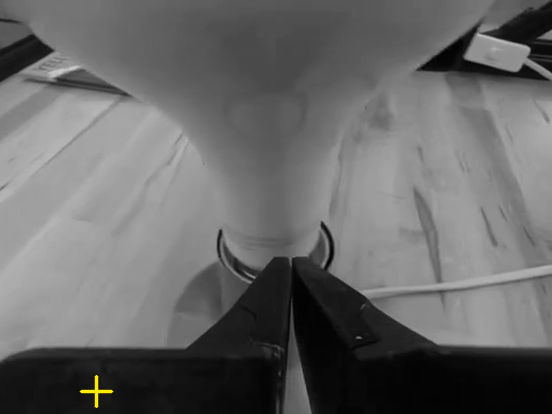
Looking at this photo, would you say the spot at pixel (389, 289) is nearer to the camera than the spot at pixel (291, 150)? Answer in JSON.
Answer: {"result": false}
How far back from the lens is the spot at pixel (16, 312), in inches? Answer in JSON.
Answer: {"result_in": 7.5}
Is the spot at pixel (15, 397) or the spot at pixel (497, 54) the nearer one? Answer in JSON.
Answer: {"result": "spot at pixel (15, 397)"}
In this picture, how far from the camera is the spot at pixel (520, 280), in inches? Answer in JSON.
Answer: {"result_in": 8.7}
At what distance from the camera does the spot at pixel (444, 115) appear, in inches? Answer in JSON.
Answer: {"result_in": 14.2}
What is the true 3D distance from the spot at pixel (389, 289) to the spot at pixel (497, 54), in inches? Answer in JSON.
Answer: {"result_in": 12.9}
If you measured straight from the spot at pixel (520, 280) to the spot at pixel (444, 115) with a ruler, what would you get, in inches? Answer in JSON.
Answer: {"result_in": 7.5}
